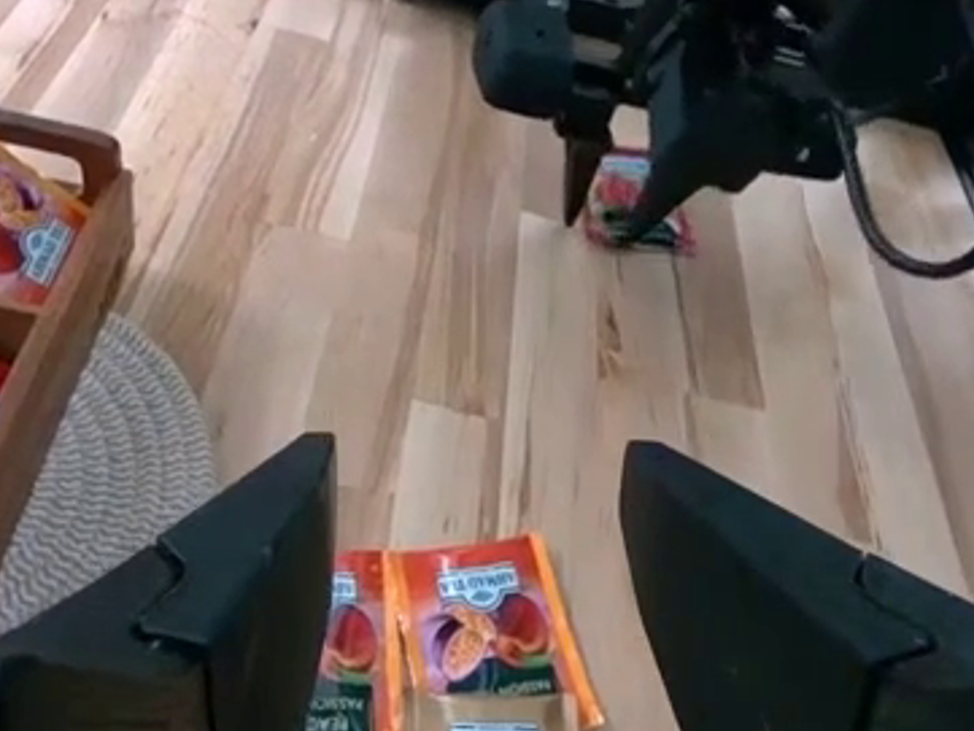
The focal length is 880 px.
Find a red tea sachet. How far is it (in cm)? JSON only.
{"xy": [487, 632], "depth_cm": 32.7}
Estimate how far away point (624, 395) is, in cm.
42.1
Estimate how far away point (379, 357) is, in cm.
40.3
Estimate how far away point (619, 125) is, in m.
0.56
